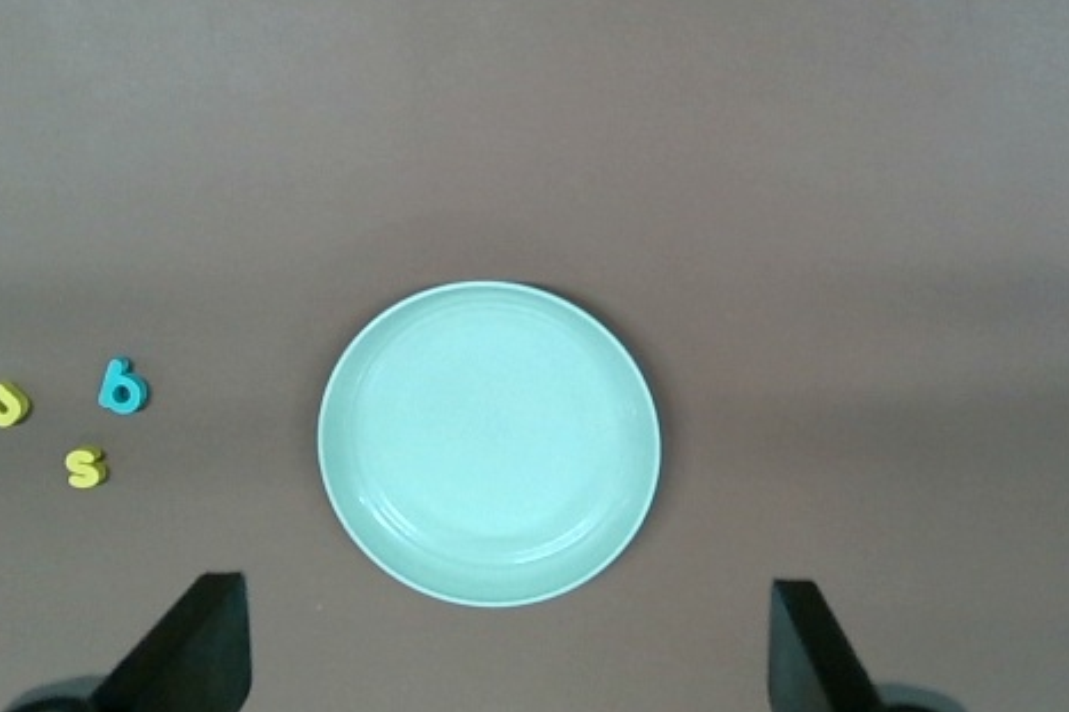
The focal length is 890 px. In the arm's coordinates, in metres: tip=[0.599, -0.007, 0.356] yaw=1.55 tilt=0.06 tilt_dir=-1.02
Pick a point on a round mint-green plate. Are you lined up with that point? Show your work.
Round mint-green plate: pixel (491, 438)
Where the gripper would land: (582, 288)
Gap right in the picture ~ -0.055 m
Gap up in the picture ~ -0.091 m
Picture right, in the arm's axes = (cos(yaw), sin(yaw)) = (cos(1.55), sin(1.55)) = (0.021, 1.000)
Picture up, in the arm's axes = (-sin(yaw), cos(yaw)) = (-1.000, 0.021)
Move = gap right * picture right + gap up * picture up = -0.055 * (0.021, 1.000) + (-0.091) * (-1.000, 0.021) = (0.090, -0.057) m
New position = tip + move = (0.599, -0.007) + (0.090, -0.057) = (0.689, -0.064) m
Distance to move = sqrt(0.090**2 + (-0.057)**2) = 0.107 m
Lined up (within 0.02 m)? 0.107 >= 0.02, so no
